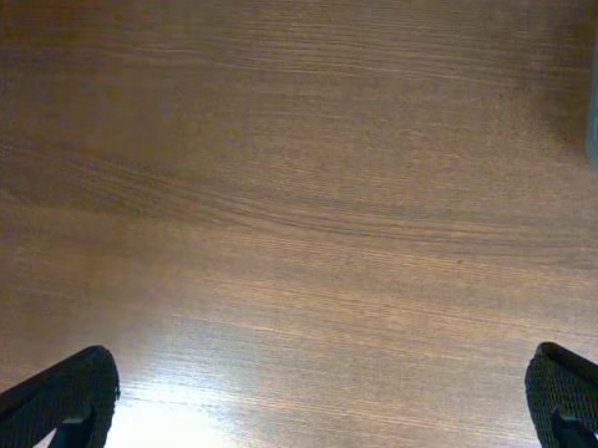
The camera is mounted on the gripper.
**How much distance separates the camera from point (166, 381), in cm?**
I'd estimate 44.5 cm.

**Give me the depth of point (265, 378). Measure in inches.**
Looks like 16.6 in.

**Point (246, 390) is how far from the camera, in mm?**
Maybe 426 mm.

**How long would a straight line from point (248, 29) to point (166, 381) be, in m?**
It comes to 0.390 m.

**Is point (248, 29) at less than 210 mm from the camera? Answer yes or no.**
No

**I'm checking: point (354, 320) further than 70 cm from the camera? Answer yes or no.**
No

